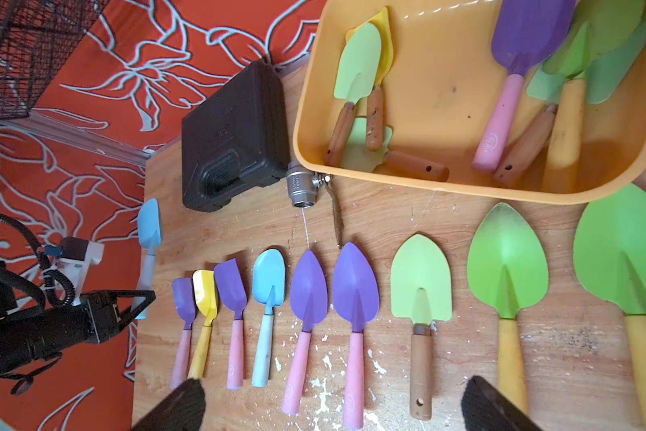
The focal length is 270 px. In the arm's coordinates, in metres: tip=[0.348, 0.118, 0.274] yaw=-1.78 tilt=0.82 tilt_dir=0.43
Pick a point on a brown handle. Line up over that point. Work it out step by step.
Brown handle: pixel (535, 136)
Where the gripper would land: (458, 321)
Offset right in the image ≈ 0.085 m
Offset up in the image ≈ 0.173 m
Image right, in the arm's axes = (cos(yaw), sin(yaw)) = (cos(-1.78), sin(-1.78)) = (-0.208, -0.978)
Image up, in the arm's axes = (-sin(yaw), cos(yaw)) = (0.978, -0.208)
Move = offset right · image right + offset up · image up = 0.085 · (-0.208, -0.978) + 0.173 · (0.978, -0.208) = (0.152, -0.119) m
New position = tip + move = (0.348, 0.118) + (0.152, -0.119) = (0.500, -0.001) m
Distance to move = √(0.152² + (-0.119)²) = 0.193 m
Lined up to begin with (within 0.02 m)? 0.193 ≥ 0.02, so no
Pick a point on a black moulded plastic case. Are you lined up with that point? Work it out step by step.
Black moulded plastic case: pixel (235, 156)
Where the gripper would land: (458, 321)
Offset right in the image ≈ -0.318 m
Offset up in the image ≈ 0.233 m
Image right, in the arm's axes = (cos(yaw), sin(yaw)) = (cos(-1.78), sin(-1.78)) = (-0.208, -0.978)
Image up, in the arm's axes = (-sin(yaw), cos(yaw)) = (0.978, -0.208)
Move = offset right · image right + offset up · image up = -0.318 · (-0.208, -0.978) + 0.233 · (0.978, -0.208) = (0.294, 0.263) m
New position = tip + move = (0.348, 0.118) + (0.294, 0.263) = (0.642, 0.381) m
Distance to move = √(0.294² + 0.263²) = 0.394 m
Lined up (within 0.02 m)? 0.394 ≥ 0.02, so no
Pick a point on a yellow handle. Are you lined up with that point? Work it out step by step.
Yellow handle: pixel (511, 379)
Where the gripper would land: (458, 321)
Offset right in the image ≈ 0.047 m
Offset up in the image ≈ -0.043 m
Image right, in the arm's axes = (cos(yaw), sin(yaw)) = (cos(-1.78), sin(-1.78)) = (-0.208, -0.978)
Image up, in the arm's axes = (-sin(yaw), cos(yaw)) = (0.978, -0.208)
Move = offset right · image right + offset up · image up = 0.047 · (-0.208, -0.978) + (-0.043) · (0.978, -0.208) = (-0.052, -0.037) m
New position = tip + move = (0.348, 0.118) + (-0.052, -0.037) = (0.296, 0.081) m
Distance to move = √((-0.052)² + (-0.037)²) = 0.064 m
Lined up (within 0.02 m)? 0.064 ≥ 0.02, so no
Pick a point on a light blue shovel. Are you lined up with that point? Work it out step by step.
Light blue shovel: pixel (268, 267)
Where the gripper would land: (458, 321)
Offset right in the image ≈ -0.290 m
Offset up in the image ≈ 0.063 m
Image right, in the arm's axes = (cos(yaw), sin(yaw)) = (cos(-1.78), sin(-1.78)) = (-0.208, -0.978)
Image up, in the arm's axes = (-sin(yaw), cos(yaw)) = (0.978, -0.208)
Move = offset right · image right + offset up · image up = -0.290 · (-0.208, -0.978) + 0.063 · (0.978, -0.208) = (0.122, 0.271) m
New position = tip + move = (0.348, 0.118) + (0.122, 0.271) = (0.470, 0.389) m
Distance to move = √(0.122² + 0.271²) = 0.297 m
Lined up (within 0.02 m)? 0.297 ≥ 0.02, so no
